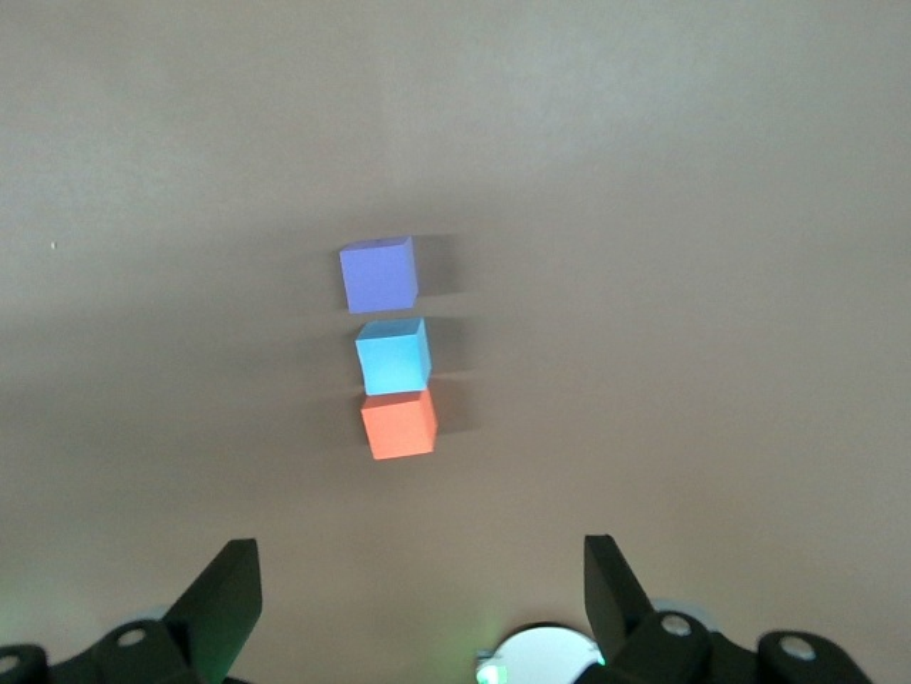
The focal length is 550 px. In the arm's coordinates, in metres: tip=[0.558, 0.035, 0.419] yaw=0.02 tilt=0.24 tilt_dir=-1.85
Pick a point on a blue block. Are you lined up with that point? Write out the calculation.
Blue block: at (393, 349)
Where the gripper would land: (473, 261)
Error right in the image ~ -0.078 m
Error up in the image ~ -0.079 m
Image right, in the arm's axes = (cos(yaw), sin(yaw)) = (cos(0.02), sin(0.02)) = (1.000, 0.020)
Image up, in the arm's axes = (-sin(yaw), cos(yaw)) = (-0.020, 1.000)
Move = error right * image right + error up * image up = -0.078 * (1.000, 0.020) + (-0.079) * (-0.020, 1.000) = (-0.076, -0.081) m
Target = tip + move = (0.558, 0.035) + (-0.076, -0.081) = (0.482, -0.046) m
Length of the move = sqrt((-0.076)**2 + (-0.081)**2) = 0.111 m
Lined up (within 0.02 m)? 0.111 >= 0.02, so no
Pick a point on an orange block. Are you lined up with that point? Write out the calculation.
Orange block: at (400, 421)
Where the gripper would land: (473, 261)
Error right in the image ~ -0.072 m
Error up in the image ~ -0.153 m
Image right, in the arm's axes = (cos(yaw), sin(yaw)) = (cos(0.02), sin(0.02)) = (1.000, 0.020)
Image up, in the arm's axes = (-sin(yaw), cos(yaw)) = (-0.020, 1.000)
Move = error right * image right + error up * image up = -0.072 * (1.000, 0.020) + (-0.153) * (-0.020, 1.000) = (-0.069, -0.154) m
Target = tip + move = (0.558, 0.035) + (-0.069, -0.154) = (0.489, -0.119) m
Length of the move = sqrt((-0.069)**2 + (-0.154)**2) = 0.169 m
Lined up (within 0.02 m)? 0.169 >= 0.02, so no
